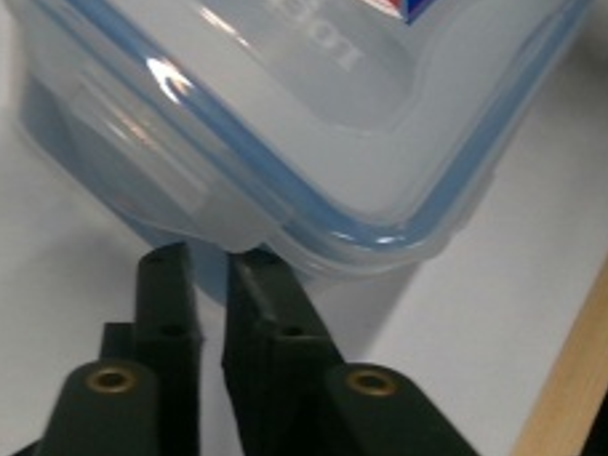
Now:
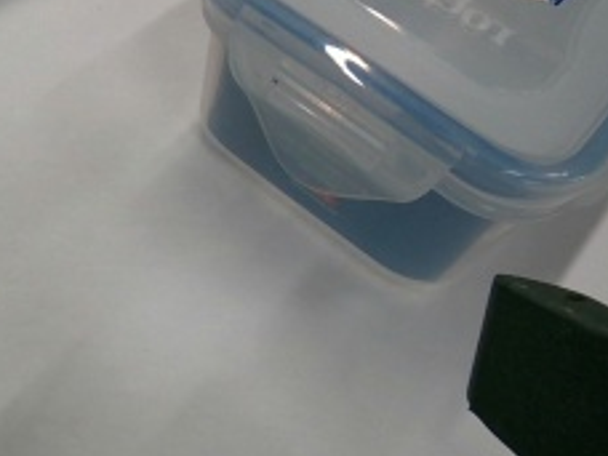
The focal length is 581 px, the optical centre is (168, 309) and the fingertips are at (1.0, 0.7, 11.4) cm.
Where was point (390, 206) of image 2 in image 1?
[217, 249]
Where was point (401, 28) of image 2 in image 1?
[238, 37]
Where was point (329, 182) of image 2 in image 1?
[150, 210]
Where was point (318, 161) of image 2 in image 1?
[133, 184]
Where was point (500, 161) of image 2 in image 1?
[332, 220]
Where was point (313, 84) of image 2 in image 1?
[124, 99]
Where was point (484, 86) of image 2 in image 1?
[323, 123]
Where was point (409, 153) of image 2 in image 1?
[234, 200]
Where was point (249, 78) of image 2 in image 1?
[51, 76]
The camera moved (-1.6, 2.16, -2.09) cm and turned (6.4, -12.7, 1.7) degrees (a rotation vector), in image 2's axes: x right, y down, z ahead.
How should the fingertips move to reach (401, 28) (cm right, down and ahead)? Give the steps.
Match in image 1: (238, 37)
Lens distortion: small
Corrected for the turn = (238, 37) rotated by (-6.4, 12.7, -1.7) degrees = (361, 97)
Disparity in y = 97 - 28 = 69 px
Pixels from centre = 97 - 309 = -212 px
Depth = (focal length × move down - pixels from centre × move ahead) / disparity = (581 × 2.16 - (-212) × (-2.09)) / 69 = (1254.96 - 443.08) / 69 = 811.88 / 69 = 11.8 cm
Right of the camera = (x - centre x) × depth / focal length = (401 - 168) × 11.8 / 581 = 4.7 cm
Down from the camera = (y - centre y) × depth / focal length = (28 - 309) × 11.8 / 581 = -5.7 cm
From the fingertips = (right, down, depth) - fingertips = (4.7, -5.7, 11.8) - (1.0, 0.7, 11.4) = (3.7, -6.4, 0.4) cm
Between the fingers? no
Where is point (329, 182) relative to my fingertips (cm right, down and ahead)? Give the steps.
Match in image 1: (150, 210)
Lens distortion: small
Corrected for the turn = (150, 210) rotated by (-6.4, 12.7, -1.7) degrees = (278, 274)
Disparity in y = 274 - 182 = 92 px
Pixels from centre = 274 - 309 = -35 px
Depth = (focal length × move down - pixels from centre × move ahead) / disparity = (581 × 2.16 - (-35) × (-2.09)) / 92 = (1254.96 - 73.15) / 92 = 1181.81 / 92 = 12.8 cm
Right of the camera = (x - centre x) × depth / focal length = (329 - 168) × 12.8 / 581 = 3.5 cm
Down from the camera = (y - centre y) × depth / focal length = (182 - 309) × 12.8 / 581 = -2.8 cm
From the fingertips = (right, down, depth) - fingertips = (3.5, -2.8, 12.8) - (1.0, 0.7, 11.4) = (2.5, -3.5, 1.4) cm
Between the fingers? no
